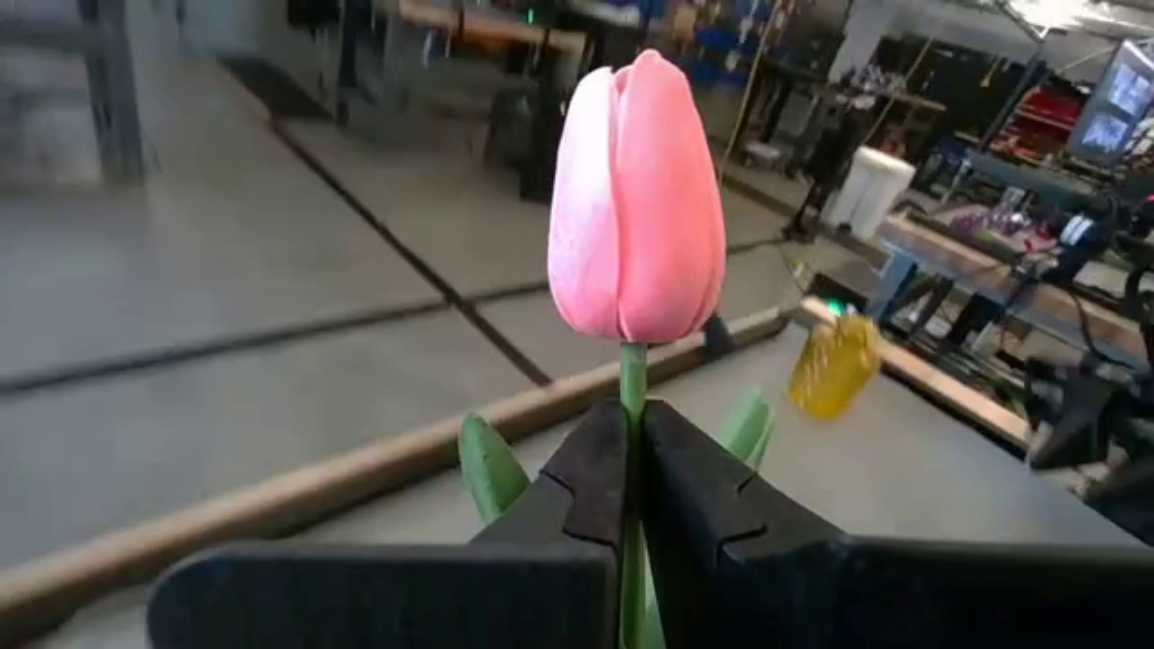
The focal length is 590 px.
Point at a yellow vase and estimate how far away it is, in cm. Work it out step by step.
Location: (839, 363)
Edge pixels: (814, 415), (861, 316)
Span in the image = √((861 − 814)² + (415 − 316)²) = 110 px
Physical span ≈ 10.9 cm
Distance from the camera = focal length × physical span ÷ span in the image = 590 × 10.9 ÷ 110 = 58.5 cm
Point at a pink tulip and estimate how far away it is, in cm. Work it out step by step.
Location: (635, 224)
Edge pixels: (554, 196), (718, 196)
Span in the image = 718 − 554 = 164 px
Physical span ≈ 2.7 cm
Distance from the camera = focal length × physical span ÷ span in the image = 590 × 2.7 ÷ 164 = 9.7 cm
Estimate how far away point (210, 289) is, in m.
1.984
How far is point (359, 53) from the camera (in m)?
3.517
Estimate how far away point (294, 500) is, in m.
0.349
